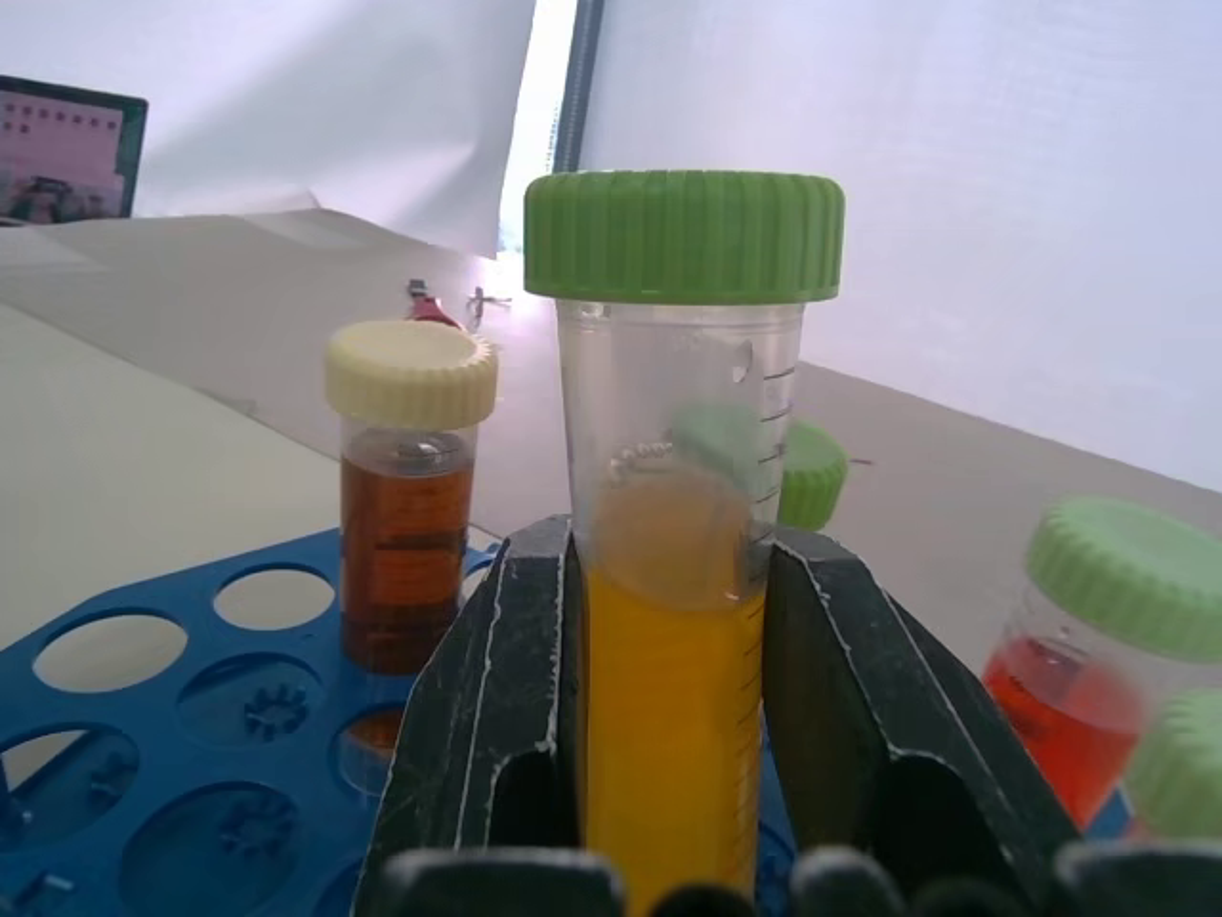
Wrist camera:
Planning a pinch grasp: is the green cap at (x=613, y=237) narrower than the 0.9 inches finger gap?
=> yes
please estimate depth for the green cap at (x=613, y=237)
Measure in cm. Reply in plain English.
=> The distance from the camera to the green cap at (x=613, y=237) is 7.1 centimeters.
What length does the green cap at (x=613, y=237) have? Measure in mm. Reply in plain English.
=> The object referred to as the green cap at (x=613, y=237) is roughly 32 millimeters long.
